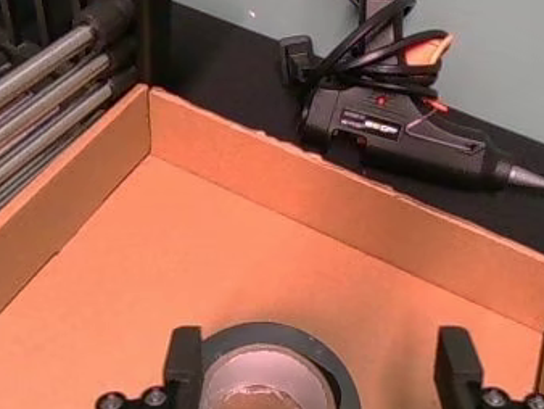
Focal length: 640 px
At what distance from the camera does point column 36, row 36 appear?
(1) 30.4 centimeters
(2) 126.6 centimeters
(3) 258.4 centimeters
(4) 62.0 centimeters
(1)
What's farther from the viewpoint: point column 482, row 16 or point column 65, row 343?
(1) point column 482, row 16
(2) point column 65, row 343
(1)
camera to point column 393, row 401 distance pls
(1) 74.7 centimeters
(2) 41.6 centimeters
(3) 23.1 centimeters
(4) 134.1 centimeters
(3)
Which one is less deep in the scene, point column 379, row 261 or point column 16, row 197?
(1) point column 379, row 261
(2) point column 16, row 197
(2)
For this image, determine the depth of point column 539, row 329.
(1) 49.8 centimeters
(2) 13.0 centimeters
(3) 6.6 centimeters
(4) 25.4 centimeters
(4)
